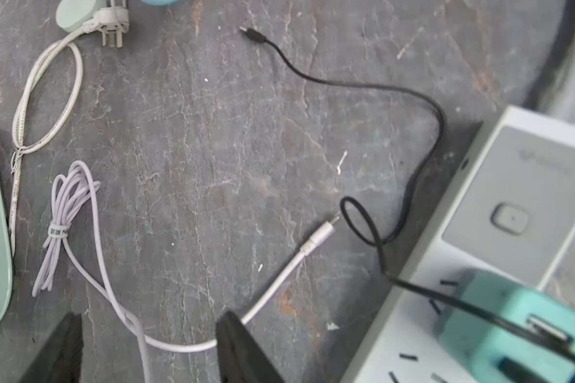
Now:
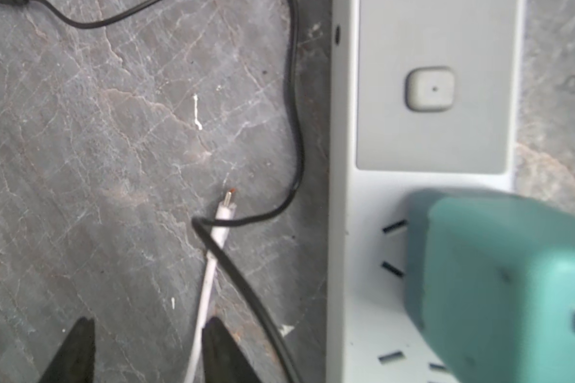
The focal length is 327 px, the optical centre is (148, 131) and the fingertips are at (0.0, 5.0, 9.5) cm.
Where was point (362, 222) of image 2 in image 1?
[429, 270]
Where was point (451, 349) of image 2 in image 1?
[455, 338]
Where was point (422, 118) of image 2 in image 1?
[497, 231]
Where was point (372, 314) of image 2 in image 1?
[408, 326]
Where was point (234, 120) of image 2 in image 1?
[365, 180]
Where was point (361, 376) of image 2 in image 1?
[382, 359]
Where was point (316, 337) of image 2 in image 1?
[352, 342]
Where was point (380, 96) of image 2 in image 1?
[476, 207]
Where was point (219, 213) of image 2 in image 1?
[321, 228]
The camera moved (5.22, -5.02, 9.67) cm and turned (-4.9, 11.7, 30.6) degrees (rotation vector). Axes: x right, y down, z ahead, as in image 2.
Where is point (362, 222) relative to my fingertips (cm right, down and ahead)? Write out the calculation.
Same point in image 1: (429, 270)
Lens distortion: small
Without the rotation = (429, 270) rotated by (4.9, -11.7, -30.6) degrees = (347, 102)
Shift in y = 102 - 222 = -120 px
Pixels from centre = 102 - 131 = -29 px
Depth = (focal length * move down - pixels from centre * move ahead) / shift = (327 * (-5.02) - (-29) * 9.67) / (-120) = (-1641.54 - (-280.43)) / (-120) = -1361.11 / (-120) = 11.3 cm
Right of the camera ~ 7.4 cm
Down from the camera ~ 2.9 cm
Offset = (right, down, depth) - fingertips = (7.4, 2.9, 11.3) - (0.0, 5.0, 9.5) = (7.4, -2.1, 1.8) cm
If I closed now, would that point be between the fingertips? no
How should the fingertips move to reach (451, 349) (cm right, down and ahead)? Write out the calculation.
Same point in image 1: (455, 338)
Lens distortion: small
Without the rotation = (455, 338) rotated by (4.9, -11.7, -30.6) degrees = (386, 140)
Shift in y = 140 - 349 = -209 px
Pixels from centre = 140 - 131 = 9 px
Depth = (focal length * move down - pixels from centre * move ahead) / shift = (327 * (-5.02) - 9 * 9.67) / (-209) = (-1641.54 - 87.03) / (-209) = -1728.57 / (-209) = 8.3 cm
Right of the camera ~ 7.7 cm
Down from the camera ~ 5.2 cm
Offset = (right, down, depth) - fingertips = (7.7, 5.2, 8.3) - (0.0, 5.0, 9.5) = (7.7, 0.2, -1.2) cm
If I closed now, would that point be between the fingertips? no
